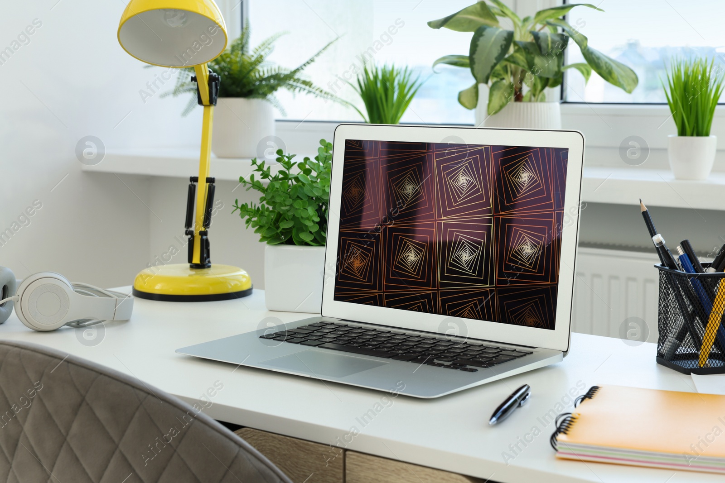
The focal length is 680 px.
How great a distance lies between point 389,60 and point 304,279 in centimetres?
113

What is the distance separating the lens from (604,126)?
1714 mm

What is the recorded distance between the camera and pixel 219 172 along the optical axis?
1.95 m

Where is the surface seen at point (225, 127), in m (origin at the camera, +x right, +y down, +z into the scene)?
(-0.41, -0.34, 2.01)

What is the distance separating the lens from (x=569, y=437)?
552mm

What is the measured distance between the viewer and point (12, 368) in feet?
1.71

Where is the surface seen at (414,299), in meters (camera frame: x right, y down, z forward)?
(0.07, 0.08, 0.92)

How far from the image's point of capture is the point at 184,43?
1116 mm

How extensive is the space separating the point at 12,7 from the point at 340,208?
1.34 metres

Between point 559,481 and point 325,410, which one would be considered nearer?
point 559,481

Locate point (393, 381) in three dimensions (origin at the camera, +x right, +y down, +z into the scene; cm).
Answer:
(3, 14, 70)

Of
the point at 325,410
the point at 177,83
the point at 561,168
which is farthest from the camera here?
the point at 177,83

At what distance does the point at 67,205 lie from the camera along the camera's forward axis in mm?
2080

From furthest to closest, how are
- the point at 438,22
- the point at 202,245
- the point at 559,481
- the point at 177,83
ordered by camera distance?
the point at 177,83 → the point at 438,22 → the point at 202,245 → the point at 559,481

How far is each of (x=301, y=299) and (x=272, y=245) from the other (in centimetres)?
10

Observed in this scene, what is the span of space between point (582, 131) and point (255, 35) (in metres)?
1.19

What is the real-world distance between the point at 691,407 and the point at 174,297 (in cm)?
83

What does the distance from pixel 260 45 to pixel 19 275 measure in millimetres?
970

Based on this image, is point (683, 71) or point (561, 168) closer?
point (561, 168)

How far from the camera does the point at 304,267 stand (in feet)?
3.55

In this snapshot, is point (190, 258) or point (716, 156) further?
point (716, 156)

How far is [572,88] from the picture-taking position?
1790 mm

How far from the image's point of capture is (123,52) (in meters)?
2.17
